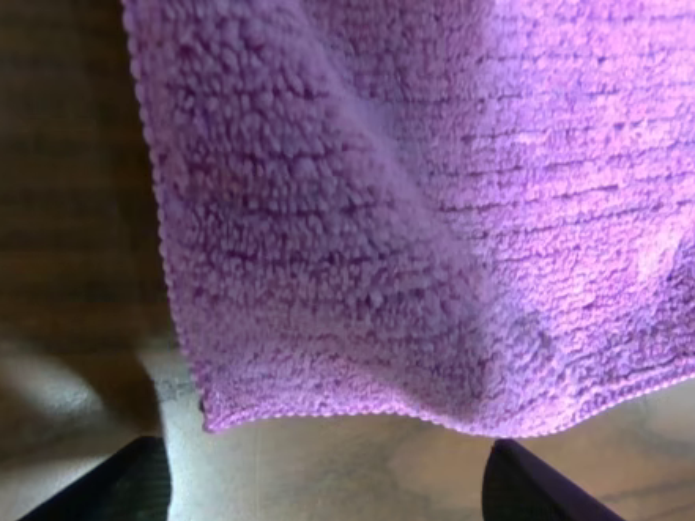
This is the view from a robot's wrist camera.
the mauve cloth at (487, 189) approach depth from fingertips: 3.5 centimeters
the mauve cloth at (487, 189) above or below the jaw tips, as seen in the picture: above
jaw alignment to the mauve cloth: right by 3.6 centimeters, up by 4.3 centimeters
